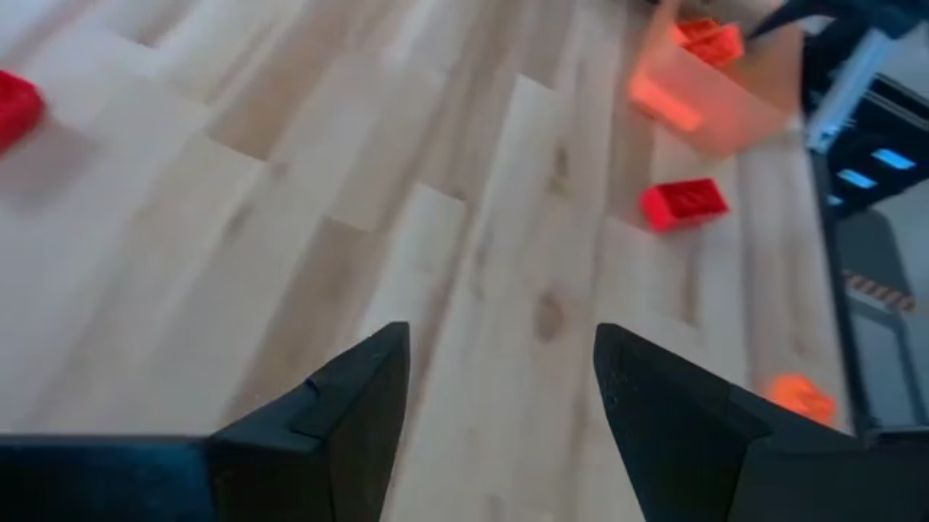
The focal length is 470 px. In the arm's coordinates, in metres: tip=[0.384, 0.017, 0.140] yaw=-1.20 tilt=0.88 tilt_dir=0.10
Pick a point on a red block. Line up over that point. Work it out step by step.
Red block: pixel (682, 203)
Where the gripper would land: (394, 437)
Offset right in the image ≈ 0.201 m
Offset up in the image ≈ 0.174 m
Image right, in the arm's axes = (cos(yaw), sin(yaw)) = (cos(-1.20), sin(-1.20)) = (0.362, -0.932)
Image up, in the arm's axes = (-sin(yaw), cos(yaw)) = (0.932, 0.362)
Move = offset right × image right + offset up × image up = 0.201 × (0.362, -0.932) + 0.174 × (0.932, 0.362) = (0.235, -0.124) m
Target = tip + move = (0.384, 0.017) + (0.235, -0.124) = (0.619, -0.107) m
Distance to move = √(0.235² + (-0.124)²) = 0.266 m
Already lined up (within 0.02 m)? 0.266 ≥ 0.02, so no
